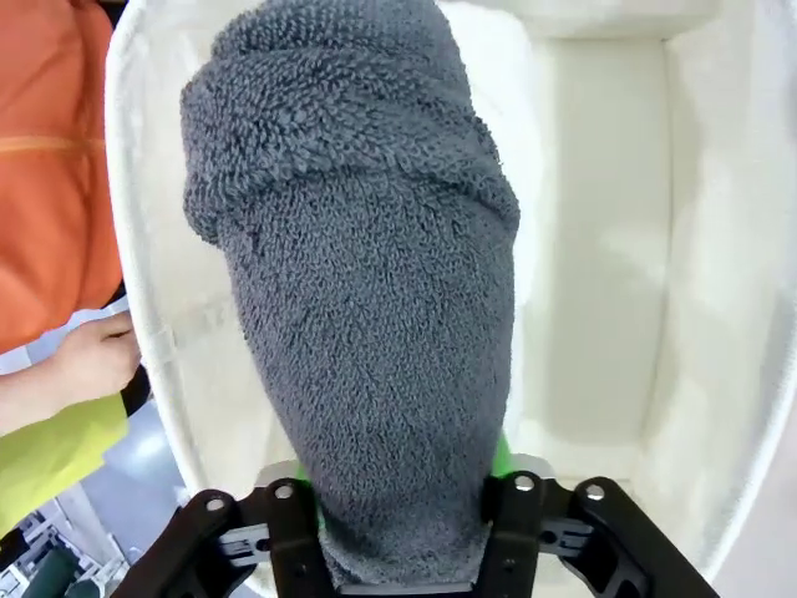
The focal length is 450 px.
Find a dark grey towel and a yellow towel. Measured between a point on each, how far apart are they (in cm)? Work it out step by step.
Dark grey towel: pixel (350, 192), depth ≈ 8.0 cm
Yellow towel: pixel (47, 455), depth ≈ 94.2 cm
Gap across the image ≈ 106.7 cm
Depth gap = 94.2 - 8.0 = 86.2 cm
Distance = √(gap across the image² + depth gap²) = √(106.7² + 86.2²) = 137.2 cm
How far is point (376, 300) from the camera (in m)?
0.086
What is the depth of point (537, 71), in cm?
19.5
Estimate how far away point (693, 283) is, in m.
0.176
